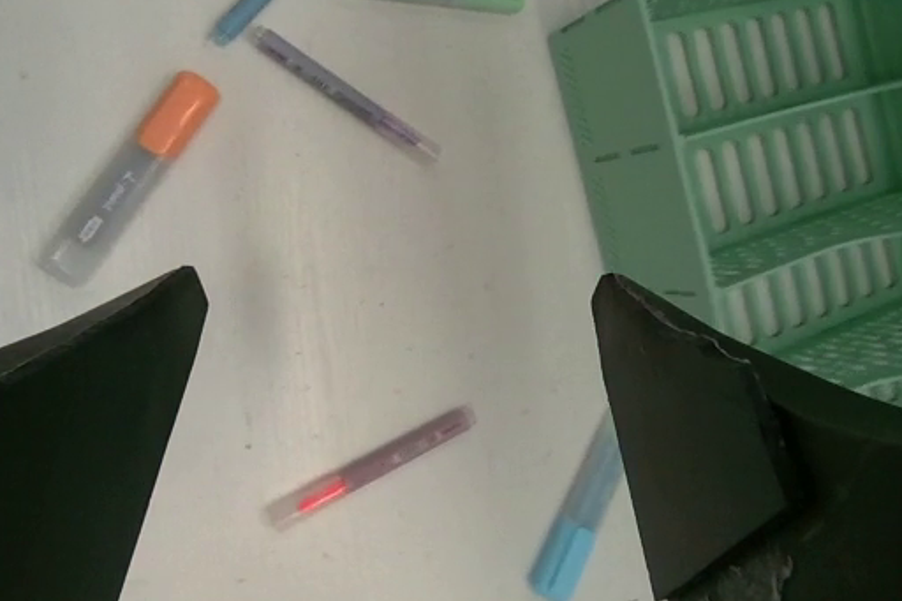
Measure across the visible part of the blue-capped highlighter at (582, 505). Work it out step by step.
Actual size: about 2.4 cm
Edges: (564, 497), (602, 514)
Size in pixels = sqrt((602 - 564)^2 + (514 - 497)^2) = 42 px
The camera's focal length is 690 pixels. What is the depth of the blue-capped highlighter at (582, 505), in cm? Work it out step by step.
Depth = focal length * actual size / size in pixels = 690 * 2.4 / 42 = 39.4 cm
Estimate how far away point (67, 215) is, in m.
0.331
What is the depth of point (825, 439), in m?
0.066
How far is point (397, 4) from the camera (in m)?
0.396
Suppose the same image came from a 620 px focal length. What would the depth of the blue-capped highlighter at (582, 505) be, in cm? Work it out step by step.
Depth = focal length * actual size / size in pixels = 620 * 2.4 / 42 = 35.4 cm
